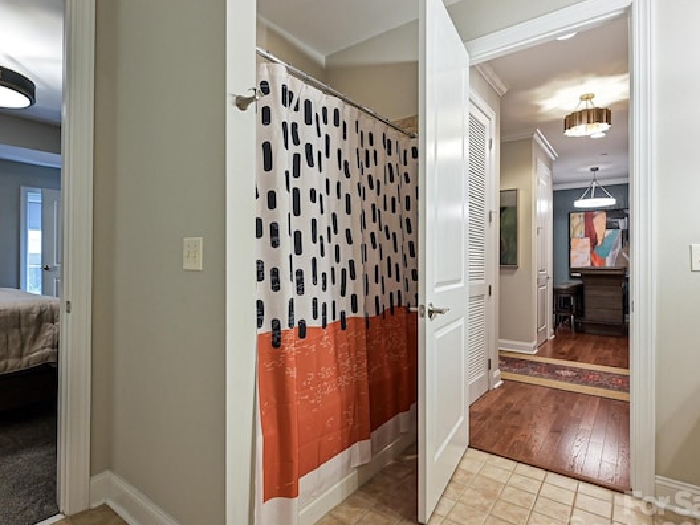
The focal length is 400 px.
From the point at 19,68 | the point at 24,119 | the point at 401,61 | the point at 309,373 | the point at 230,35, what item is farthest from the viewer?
the point at 24,119

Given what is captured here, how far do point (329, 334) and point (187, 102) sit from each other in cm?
112

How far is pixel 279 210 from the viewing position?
5.11ft

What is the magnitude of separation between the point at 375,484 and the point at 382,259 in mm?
1156

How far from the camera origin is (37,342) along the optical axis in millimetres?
2702

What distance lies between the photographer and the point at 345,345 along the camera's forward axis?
76.1 inches

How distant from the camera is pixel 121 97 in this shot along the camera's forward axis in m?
1.74

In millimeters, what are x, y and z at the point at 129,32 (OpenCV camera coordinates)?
(-967, -1007, 1693)

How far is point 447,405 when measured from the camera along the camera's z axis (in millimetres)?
2011

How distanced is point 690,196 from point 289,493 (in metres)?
2.11

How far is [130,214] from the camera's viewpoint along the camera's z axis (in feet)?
5.56

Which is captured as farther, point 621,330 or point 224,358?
point 621,330

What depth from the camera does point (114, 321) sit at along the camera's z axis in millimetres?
1790

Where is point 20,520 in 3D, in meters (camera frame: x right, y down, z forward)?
(-1.38, 1.08, 1.66)

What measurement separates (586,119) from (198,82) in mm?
3643

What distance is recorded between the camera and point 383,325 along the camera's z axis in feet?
7.42

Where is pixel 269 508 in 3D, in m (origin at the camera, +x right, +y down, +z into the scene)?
(-0.30, 0.91, 1.50)

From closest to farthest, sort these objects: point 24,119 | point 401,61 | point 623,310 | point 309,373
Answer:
1. point 309,373
2. point 401,61
3. point 24,119
4. point 623,310

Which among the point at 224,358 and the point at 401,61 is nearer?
the point at 224,358

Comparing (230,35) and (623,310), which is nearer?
(230,35)

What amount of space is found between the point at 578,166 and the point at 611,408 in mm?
4776

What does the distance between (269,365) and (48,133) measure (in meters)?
4.96

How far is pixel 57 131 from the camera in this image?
477 centimetres
